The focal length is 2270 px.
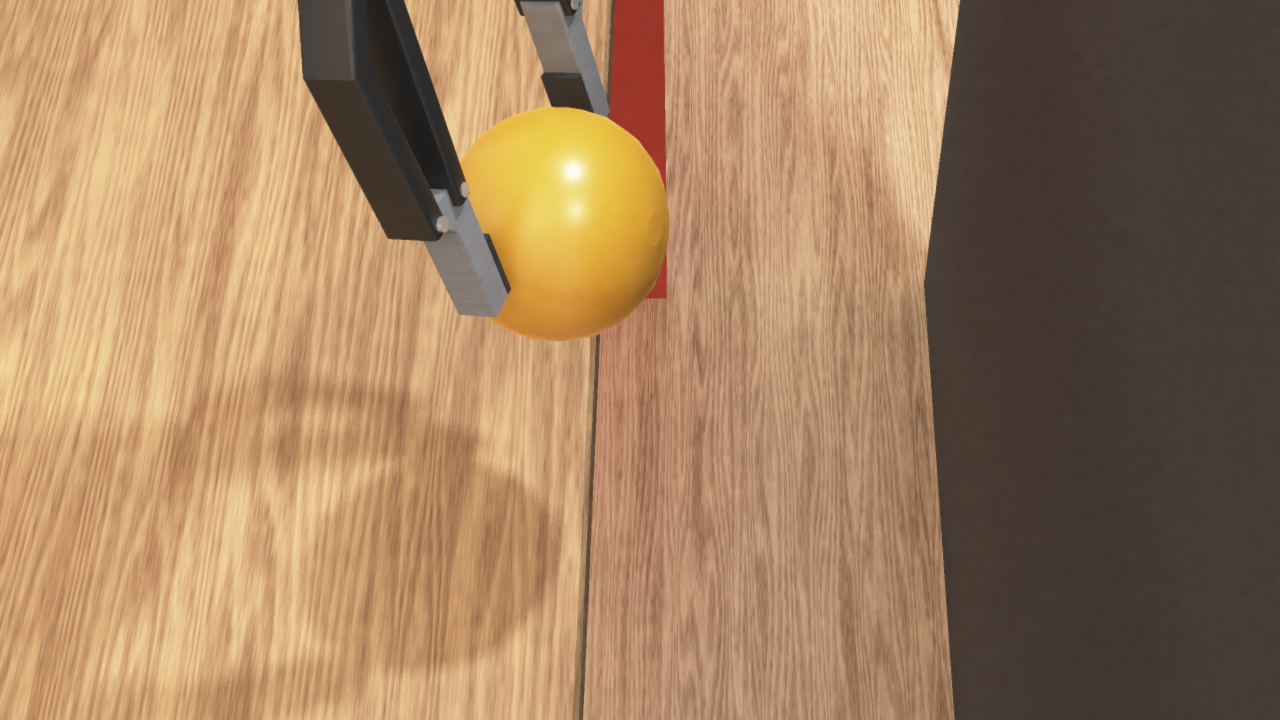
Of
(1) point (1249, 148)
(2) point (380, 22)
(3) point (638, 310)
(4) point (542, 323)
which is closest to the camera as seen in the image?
(2) point (380, 22)

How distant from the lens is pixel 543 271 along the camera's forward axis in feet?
2.241

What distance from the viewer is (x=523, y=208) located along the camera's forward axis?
0.680 m

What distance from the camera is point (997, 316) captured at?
4.820 ft

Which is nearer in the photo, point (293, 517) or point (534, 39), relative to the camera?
point (534, 39)

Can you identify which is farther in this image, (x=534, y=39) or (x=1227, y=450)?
(x=1227, y=450)

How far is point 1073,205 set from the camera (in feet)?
3.841

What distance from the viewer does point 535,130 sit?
2.270ft

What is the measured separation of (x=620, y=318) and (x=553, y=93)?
78mm

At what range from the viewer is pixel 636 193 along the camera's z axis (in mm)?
692

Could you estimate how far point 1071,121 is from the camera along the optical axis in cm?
117.9

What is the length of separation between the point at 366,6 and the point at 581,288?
12.6 cm

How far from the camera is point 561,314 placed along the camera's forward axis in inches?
27.28

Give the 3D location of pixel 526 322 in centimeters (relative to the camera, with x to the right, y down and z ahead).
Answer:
(-3.5, -1.2, 69.9)

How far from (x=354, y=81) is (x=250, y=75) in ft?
1.258

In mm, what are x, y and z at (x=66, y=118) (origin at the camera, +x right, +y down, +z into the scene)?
(-241, -102, 953)

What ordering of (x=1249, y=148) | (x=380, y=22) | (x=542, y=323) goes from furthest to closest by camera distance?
(x=1249, y=148)
(x=542, y=323)
(x=380, y=22)

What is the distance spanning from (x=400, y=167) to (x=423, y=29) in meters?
0.374

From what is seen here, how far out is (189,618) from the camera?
80.0 centimetres

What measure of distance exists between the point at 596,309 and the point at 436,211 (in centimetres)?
7.6

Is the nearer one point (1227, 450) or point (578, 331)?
point (578, 331)

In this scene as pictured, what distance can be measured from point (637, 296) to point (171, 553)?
221 millimetres

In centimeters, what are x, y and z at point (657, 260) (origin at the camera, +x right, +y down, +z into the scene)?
(0.5, -3.1, 70.8)
